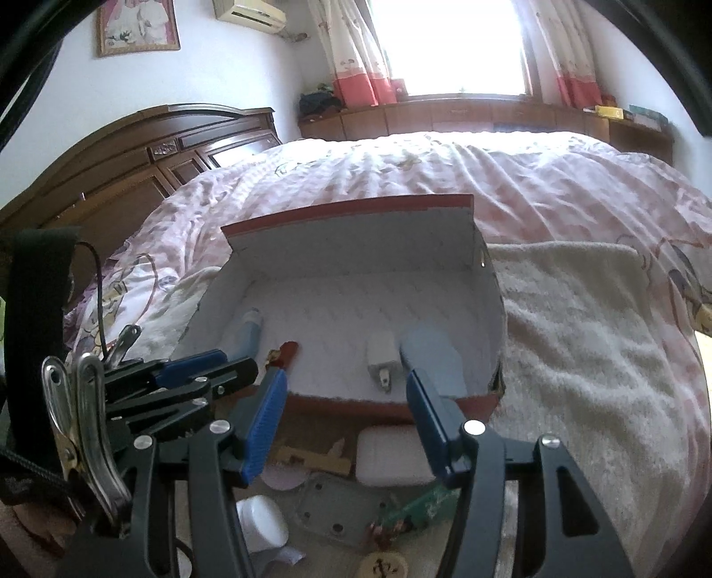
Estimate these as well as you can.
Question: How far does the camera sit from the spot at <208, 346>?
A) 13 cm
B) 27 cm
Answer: B) 27 cm

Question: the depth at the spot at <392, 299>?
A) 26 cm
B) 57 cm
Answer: A) 26 cm

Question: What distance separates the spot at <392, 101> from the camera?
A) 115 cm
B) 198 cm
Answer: B) 198 cm

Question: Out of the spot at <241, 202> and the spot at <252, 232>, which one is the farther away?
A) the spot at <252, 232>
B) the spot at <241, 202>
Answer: B) the spot at <241, 202>

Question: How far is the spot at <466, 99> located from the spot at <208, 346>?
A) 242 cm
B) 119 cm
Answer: A) 242 cm

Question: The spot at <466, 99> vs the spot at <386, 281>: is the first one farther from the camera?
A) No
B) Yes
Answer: B) Yes

